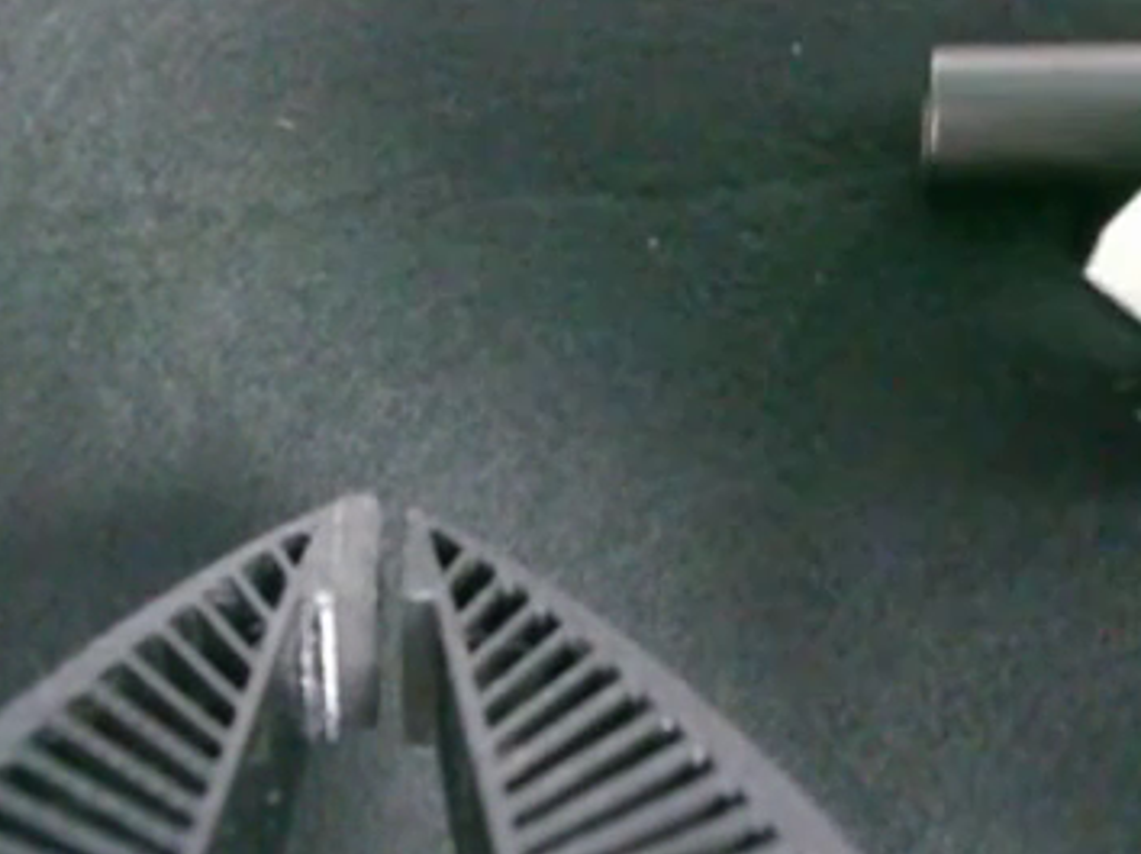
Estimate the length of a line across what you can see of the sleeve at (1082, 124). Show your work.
True span ≈ 1.7 cm
Opposite edges: (1082, 46), (1082, 188)
Apparent span = 188 − 46 = 142 px
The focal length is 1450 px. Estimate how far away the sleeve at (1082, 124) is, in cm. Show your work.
Depth = focal length × true span / apparent span = 1450 × 1.7 / 142 = 17.4 cm
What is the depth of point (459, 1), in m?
0.214
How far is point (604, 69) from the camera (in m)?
0.204
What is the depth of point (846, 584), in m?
0.168
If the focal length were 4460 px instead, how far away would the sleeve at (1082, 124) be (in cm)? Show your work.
Depth = focal length × true span / apparent span = 4460 × 1.7 / 142 = 53.4 cm
